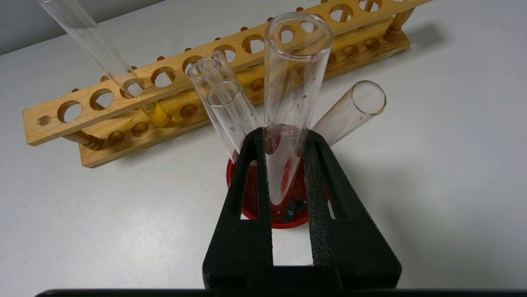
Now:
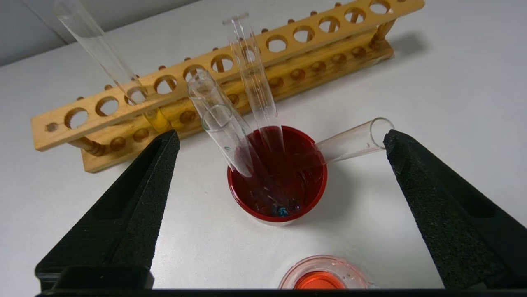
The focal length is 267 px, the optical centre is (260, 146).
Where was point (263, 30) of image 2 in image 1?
[269, 19]
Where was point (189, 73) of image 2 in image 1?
[189, 64]
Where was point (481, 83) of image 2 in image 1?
[506, 78]
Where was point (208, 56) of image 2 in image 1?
[209, 46]
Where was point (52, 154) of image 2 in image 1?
[50, 146]
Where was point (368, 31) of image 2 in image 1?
[384, 21]
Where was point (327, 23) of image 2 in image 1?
[339, 12]
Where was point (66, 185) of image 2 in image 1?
[64, 179]
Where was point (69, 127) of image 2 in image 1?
[62, 120]
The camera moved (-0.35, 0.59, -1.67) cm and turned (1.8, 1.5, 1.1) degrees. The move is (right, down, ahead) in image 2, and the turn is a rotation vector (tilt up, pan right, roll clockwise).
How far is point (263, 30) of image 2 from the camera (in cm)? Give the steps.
Same point in image 1: (269, 19)
Lens distortion: small
Without the rotation = (269, 19) rotated by (-1.8, -1.5, -1.1) degrees = (260, 29)
Disparity in x = 260 - 263 = -3 px, too small to triangulate
Estimated depth ≈ 38.6 cm
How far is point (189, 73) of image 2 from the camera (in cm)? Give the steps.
Same point in image 1: (189, 64)
Lens distortion: small
Without the rotation = (189, 64) rotated by (-1.8, -1.5, -1.1) degrees = (181, 74)
Disparity in x = 181 - 189 = -8 px, too small to triangulate
Estimated depth ≈ 27.1 cm
